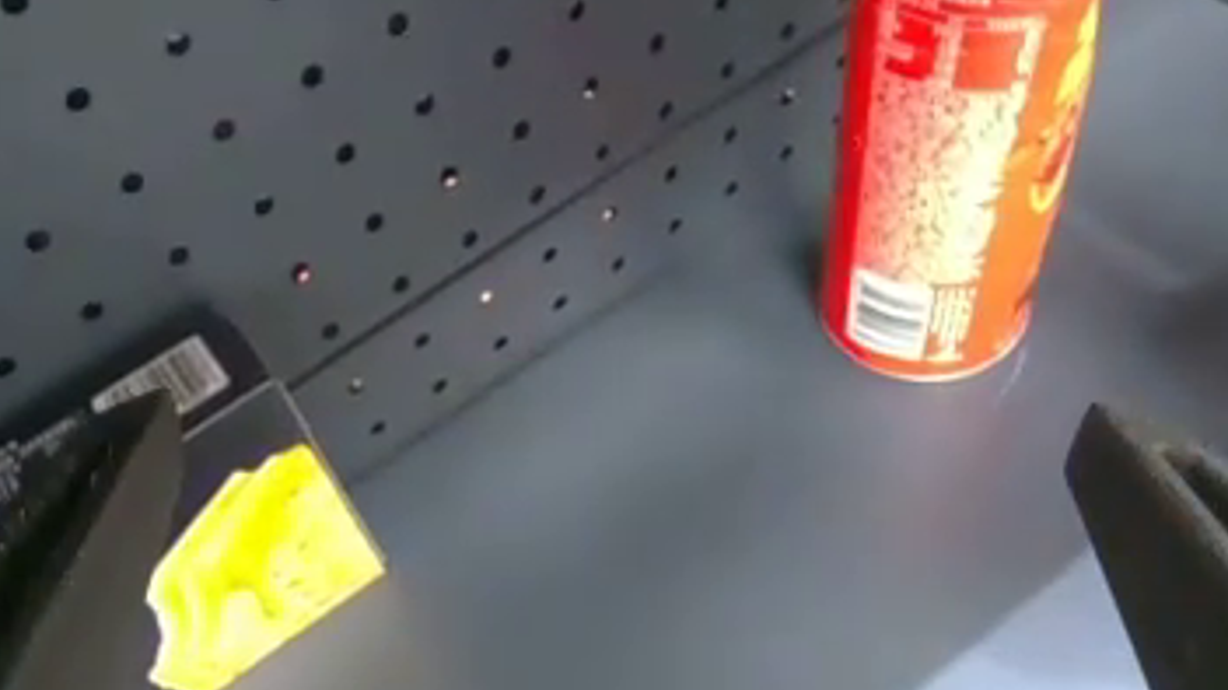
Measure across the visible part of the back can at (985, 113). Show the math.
Real size ~ 5.7 cm
Edges: (842, 98), (1079, 123)
Apparent size = sqrt((1079 - 842)**2 + (123 - 98)**2) = 238 px
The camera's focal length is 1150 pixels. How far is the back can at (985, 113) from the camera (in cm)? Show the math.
Distance from the camera = focal length * real size / apparent size = 1150 * 5.7 / 238 = 27.5 cm
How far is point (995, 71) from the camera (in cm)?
26.3
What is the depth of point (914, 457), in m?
0.35
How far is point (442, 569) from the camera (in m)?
0.36
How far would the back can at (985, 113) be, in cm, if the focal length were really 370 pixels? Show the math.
Distance from the camera = focal length * real size / apparent size = 370 * 5.7 / 238 = 8.9 cm
